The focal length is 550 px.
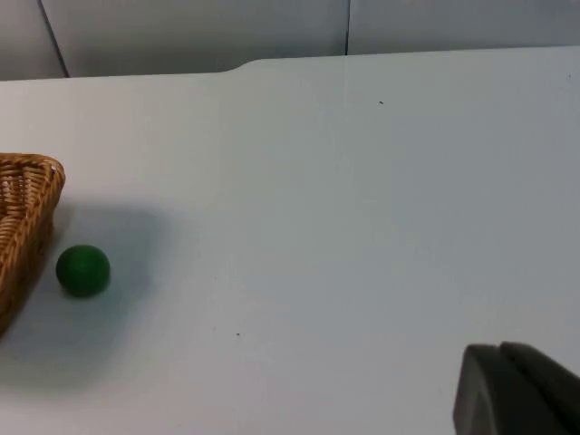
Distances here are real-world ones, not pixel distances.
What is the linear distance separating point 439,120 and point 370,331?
12.59 inches

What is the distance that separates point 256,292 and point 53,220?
22.7cm

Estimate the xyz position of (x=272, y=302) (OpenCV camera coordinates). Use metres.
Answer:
(-0.015, 0.060, 0.481)

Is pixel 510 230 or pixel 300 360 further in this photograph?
pixel 510 230

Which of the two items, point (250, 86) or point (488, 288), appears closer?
point (488, 288)

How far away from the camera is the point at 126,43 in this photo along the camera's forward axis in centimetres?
79.3

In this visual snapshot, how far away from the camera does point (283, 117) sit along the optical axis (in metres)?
0.68

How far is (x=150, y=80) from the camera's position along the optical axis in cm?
74.5

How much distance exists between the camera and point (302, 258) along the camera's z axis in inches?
20.29

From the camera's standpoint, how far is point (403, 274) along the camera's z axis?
1.638 feet

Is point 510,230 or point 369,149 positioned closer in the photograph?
point 510,230

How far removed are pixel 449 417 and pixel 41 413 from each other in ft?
0.99

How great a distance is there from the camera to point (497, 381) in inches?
3.94

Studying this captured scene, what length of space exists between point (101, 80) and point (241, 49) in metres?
0.20

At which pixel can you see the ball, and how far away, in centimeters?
(82,270), 47.3 centimeters

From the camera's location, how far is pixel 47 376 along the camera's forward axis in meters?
0.44

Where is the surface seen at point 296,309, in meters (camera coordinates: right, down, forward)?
(0.007, 0.066, 0.475)

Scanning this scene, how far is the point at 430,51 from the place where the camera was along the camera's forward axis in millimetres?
811
